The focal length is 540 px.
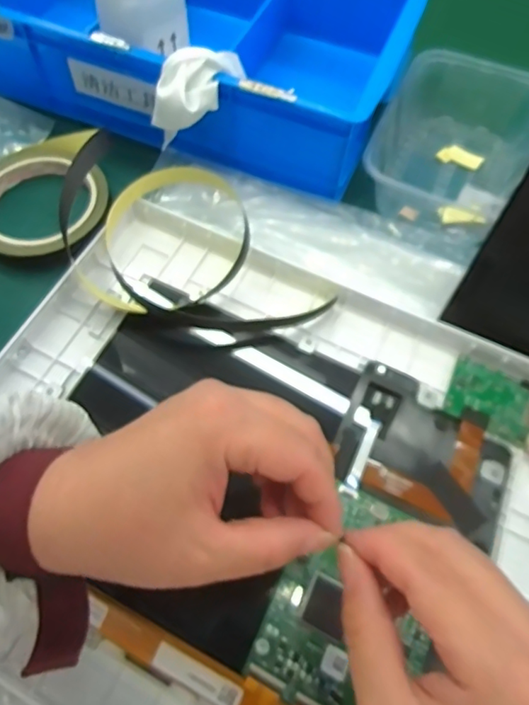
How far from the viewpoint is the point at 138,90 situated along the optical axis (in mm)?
368

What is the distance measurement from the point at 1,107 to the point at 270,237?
0.25 metres

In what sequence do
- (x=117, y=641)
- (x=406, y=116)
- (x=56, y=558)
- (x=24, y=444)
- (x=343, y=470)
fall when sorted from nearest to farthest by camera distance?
1. (x=56, y=558)
2. (x=24, y=444)
3. (x=117, y=641)
4. (x=343, y=470)
5. (x=406, y=116)

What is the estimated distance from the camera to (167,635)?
10.21 inches

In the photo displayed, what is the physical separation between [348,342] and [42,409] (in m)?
0.18

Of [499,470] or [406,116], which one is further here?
[406,116]

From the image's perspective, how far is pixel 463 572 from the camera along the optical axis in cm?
18.8

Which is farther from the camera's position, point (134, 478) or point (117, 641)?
point (117, 641)

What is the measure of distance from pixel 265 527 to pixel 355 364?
0.497 ft

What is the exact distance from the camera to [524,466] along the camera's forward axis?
30.9 centimetres

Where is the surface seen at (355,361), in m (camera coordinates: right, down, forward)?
(0.054, 0.004, 0.330)

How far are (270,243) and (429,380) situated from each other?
13.2 centimetres

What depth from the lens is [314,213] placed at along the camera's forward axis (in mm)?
369

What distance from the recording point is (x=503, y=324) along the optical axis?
31.5 cm

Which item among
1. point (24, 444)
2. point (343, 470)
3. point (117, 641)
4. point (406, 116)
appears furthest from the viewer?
point (406, 116)

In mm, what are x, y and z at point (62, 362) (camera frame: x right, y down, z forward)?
(-120, 5, 321)

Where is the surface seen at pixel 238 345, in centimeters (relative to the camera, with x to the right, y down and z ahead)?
(-1.6, -0.6, 33.0)

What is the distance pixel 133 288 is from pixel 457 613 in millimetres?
242

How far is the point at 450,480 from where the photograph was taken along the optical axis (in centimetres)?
30.1

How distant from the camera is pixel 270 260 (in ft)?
1.13

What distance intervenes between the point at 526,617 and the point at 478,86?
0.39 metres

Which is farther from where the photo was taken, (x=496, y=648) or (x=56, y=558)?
(x=56, y=558)

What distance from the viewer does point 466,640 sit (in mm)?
170
